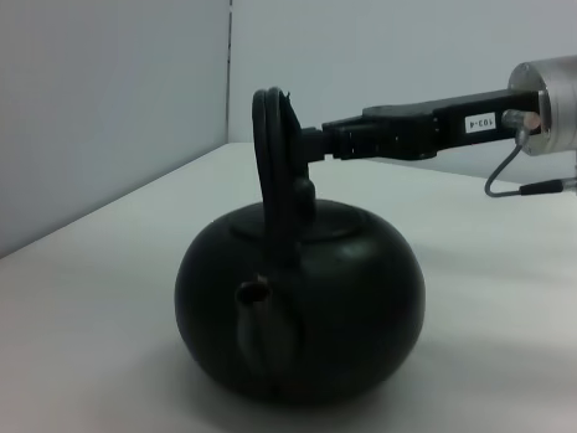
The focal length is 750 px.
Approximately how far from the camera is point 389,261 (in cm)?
39.4

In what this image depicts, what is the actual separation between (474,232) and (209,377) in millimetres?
318

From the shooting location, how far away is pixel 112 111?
657mm

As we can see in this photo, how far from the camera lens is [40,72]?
559 mm

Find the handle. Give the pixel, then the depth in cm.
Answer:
[271,142], 38.3 cm

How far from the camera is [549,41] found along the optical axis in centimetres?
75.2

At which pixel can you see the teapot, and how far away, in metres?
(300, 307), 0.367 metres

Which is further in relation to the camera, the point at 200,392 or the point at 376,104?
the point at 376,104

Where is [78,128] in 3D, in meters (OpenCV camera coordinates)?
(-0.174, -0.073, 0.617)

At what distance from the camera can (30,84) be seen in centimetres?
55.3

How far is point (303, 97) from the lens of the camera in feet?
2.802

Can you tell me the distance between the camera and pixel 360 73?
824 millimetres

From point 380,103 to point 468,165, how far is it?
11.5 cm

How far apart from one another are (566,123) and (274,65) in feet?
1.540

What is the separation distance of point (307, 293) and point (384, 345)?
0.157 ft

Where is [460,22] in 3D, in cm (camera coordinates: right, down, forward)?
(17.2, -19.5, 77.3)

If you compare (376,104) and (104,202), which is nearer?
(104,202)

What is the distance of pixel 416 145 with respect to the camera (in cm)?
42.8

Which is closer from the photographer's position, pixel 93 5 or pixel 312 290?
pixel 312 290
